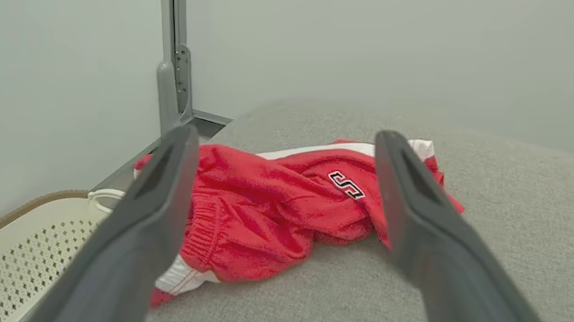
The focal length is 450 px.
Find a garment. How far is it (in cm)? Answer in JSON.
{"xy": [286, 199], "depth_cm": 29.5}
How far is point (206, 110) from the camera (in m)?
1.07
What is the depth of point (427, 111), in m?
0.86
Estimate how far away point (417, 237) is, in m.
0.08
